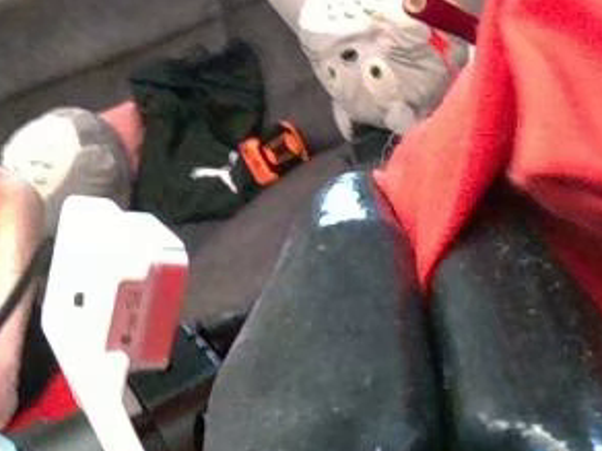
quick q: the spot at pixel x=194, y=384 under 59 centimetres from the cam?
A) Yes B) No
A
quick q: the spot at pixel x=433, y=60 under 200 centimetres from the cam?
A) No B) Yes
B
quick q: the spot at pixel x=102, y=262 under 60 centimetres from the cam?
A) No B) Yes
B
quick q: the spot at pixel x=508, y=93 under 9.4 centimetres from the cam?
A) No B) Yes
B
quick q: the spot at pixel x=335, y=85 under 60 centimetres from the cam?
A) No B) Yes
A
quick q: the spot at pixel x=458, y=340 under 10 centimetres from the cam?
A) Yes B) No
A
